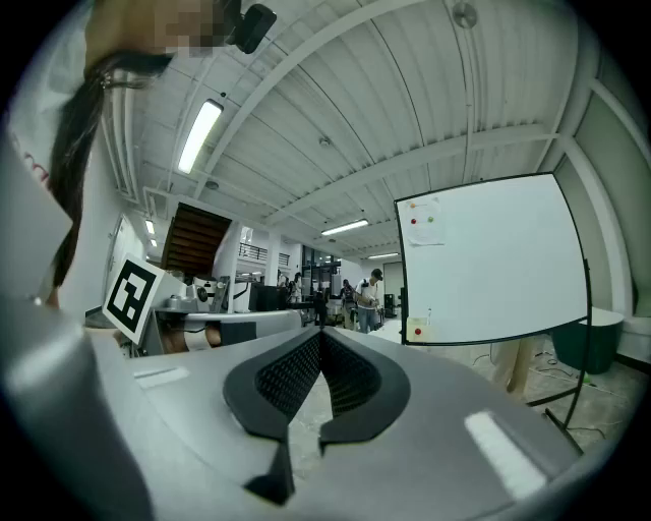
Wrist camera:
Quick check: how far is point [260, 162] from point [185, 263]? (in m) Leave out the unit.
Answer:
3.45
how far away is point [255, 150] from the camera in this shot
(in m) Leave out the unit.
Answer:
1.66
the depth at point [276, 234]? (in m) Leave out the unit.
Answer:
3.53
